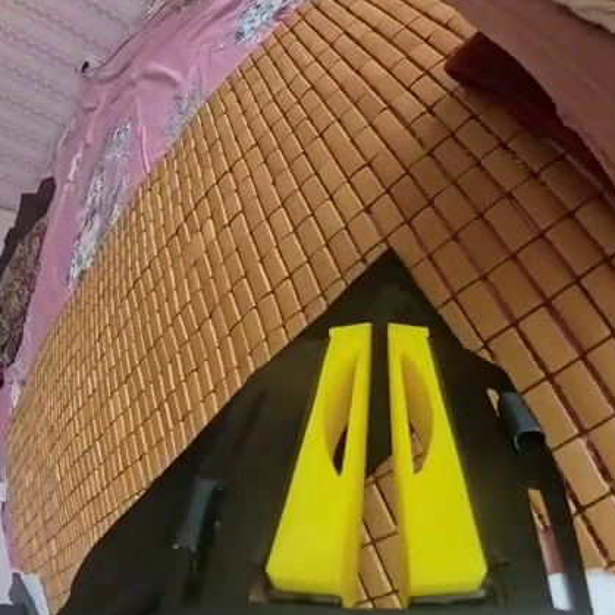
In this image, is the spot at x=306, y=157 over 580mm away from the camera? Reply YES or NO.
NO
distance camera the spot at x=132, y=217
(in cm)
69.3cm
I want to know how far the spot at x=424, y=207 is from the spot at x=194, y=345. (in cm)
30.7cm
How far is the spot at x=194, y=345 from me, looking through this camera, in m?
0.480m
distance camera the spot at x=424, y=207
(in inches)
12.3in
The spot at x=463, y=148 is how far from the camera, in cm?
29.9cm
